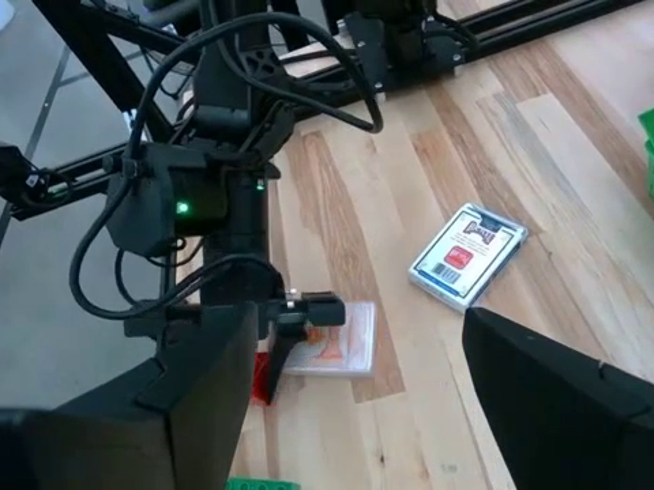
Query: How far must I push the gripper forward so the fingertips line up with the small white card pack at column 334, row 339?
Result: Looks like 26.2cm.
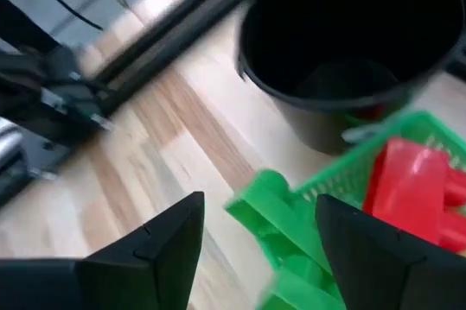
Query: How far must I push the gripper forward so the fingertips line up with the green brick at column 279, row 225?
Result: Looks like 5.3cm.
